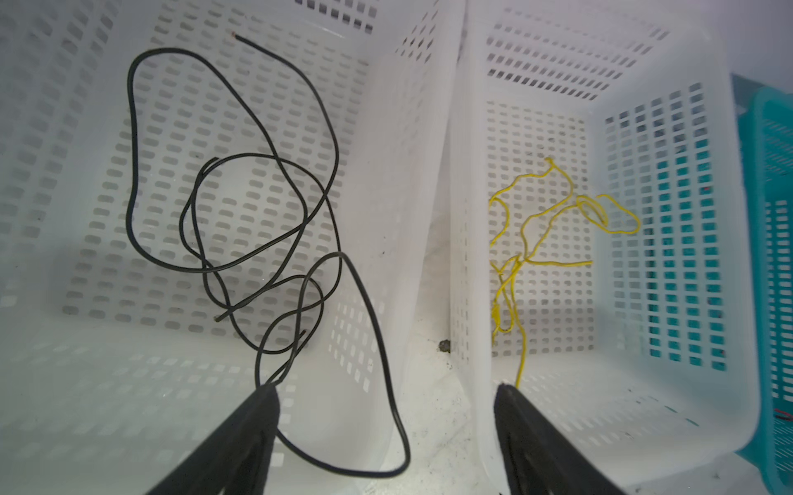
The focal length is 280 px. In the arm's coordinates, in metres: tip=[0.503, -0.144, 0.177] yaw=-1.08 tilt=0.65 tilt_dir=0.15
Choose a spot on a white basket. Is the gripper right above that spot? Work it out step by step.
White basket: at (86, 257)
Spot straight below the gripper: (352, 348)
Offset right in the image ≈ -0.181 m
Offset up in the image ≈ 0.057 m
Image right, in the arm's axes = (cos(yaw), sin(yaw)) = (cos(-1.08), sin(-1.08)) = (0.471, -0.882)
Image up, in the arm's axes = (-sin(yaw), cos(yaw)) = (0.882, 0.471)
Move = offset right · image right + offset up · image up = -0.181 · (0.471, -0.882) + 0.057 · (0.882, 0.471) = (-0.035, 0.186) m
Goal = tip + move = (0.503, -0.144) + (-0.035, 0.186) = (0.468, 0.042) m
Length of the move = √((-0.035)² + 0.186²) = 0.189 m
Lined up (within 0.02 m)? 0.189 ≥ 0.02, so no
